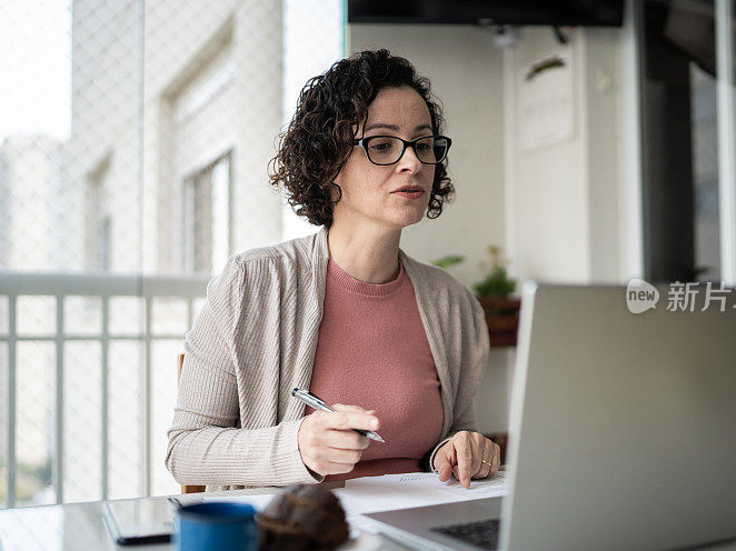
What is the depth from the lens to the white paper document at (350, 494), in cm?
99.4
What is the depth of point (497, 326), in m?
2.863
